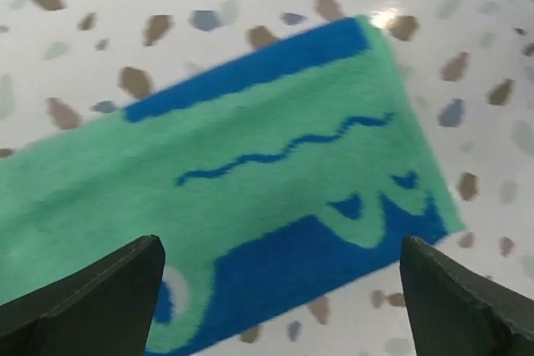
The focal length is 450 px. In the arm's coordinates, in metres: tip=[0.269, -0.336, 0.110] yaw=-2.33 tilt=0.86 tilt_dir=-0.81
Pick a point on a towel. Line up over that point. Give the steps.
Towel: at (280, 170)
Going straight down, the gripper lands at: (275, 220)
Error right in the image ≈ 0.001 m
Error up in the image ≈ 0.026 m
Image right, in the arm's axes = (cos(yaw), sin(yaw)) = (cos(-2.33), sin(-2.33)) = (-0.688, -0.725)
Image up, in the arm's axes = (-sin(yaw), cos(yaw)) = (0.725, -0.688)
Move = error right * image right + error up * image up = 0.001 * (-0.688, -0.725) + 0.026 * (0.725, -0.688) = (0.018, -0.019) m
Target = tip + move = (0.269, -0.336) + (0.018, -0.019) = (0.287, -0.355) m
Distance to move = sqrt(0.018^2 + (-0.019)^2) = 0.026 m
Lined up to begin with (within 0.02 m)? 0.026 >= 0.02, so no
